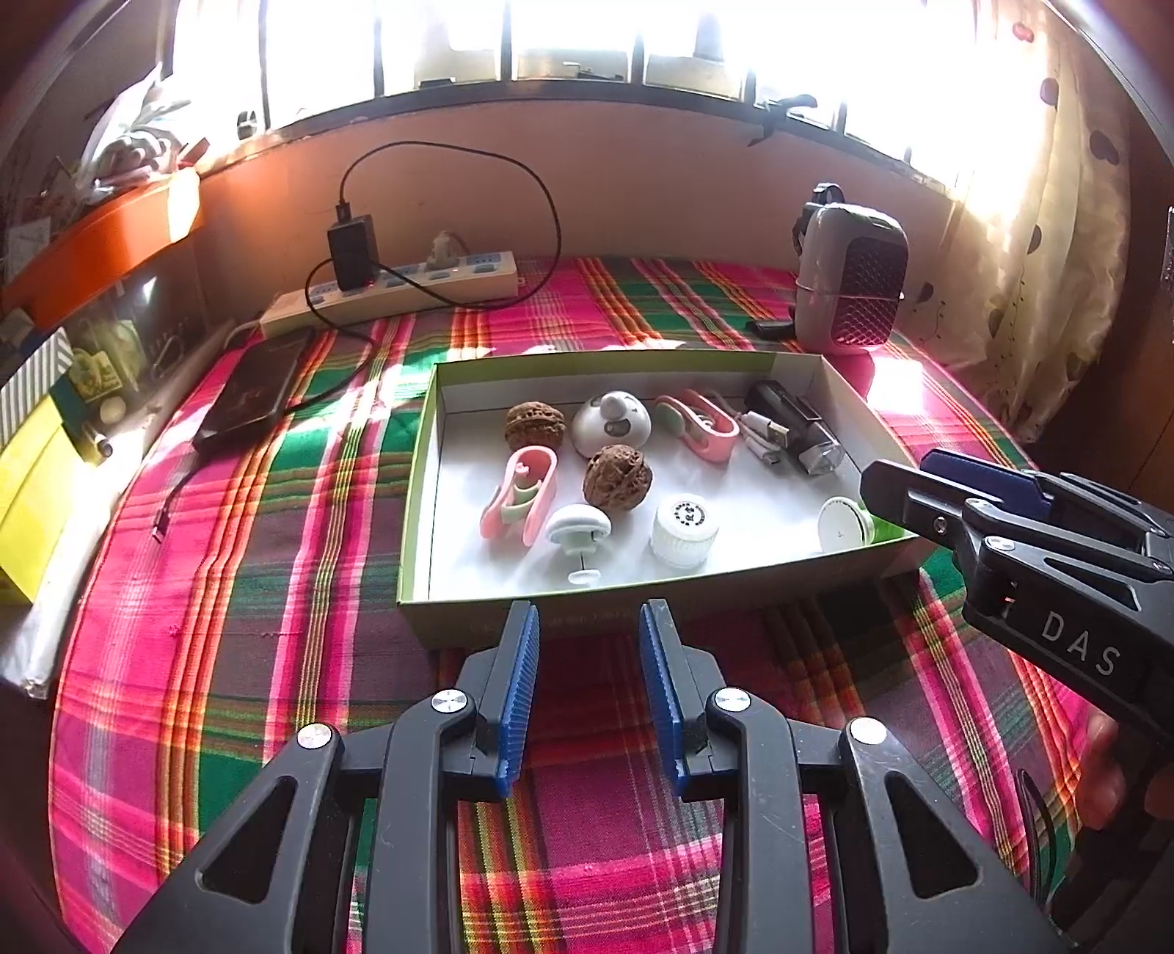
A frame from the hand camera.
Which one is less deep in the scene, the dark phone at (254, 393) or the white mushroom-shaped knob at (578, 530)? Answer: the white mushroom-shaped knob
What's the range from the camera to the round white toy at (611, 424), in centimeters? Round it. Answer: 22 centimeters
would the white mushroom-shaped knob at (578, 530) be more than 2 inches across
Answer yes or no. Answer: no
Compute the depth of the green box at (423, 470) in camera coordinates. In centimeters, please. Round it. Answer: 19 centimeters
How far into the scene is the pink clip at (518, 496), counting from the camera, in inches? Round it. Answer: 8 inches
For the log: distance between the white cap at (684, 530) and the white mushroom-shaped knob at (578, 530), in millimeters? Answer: 42 millimeters
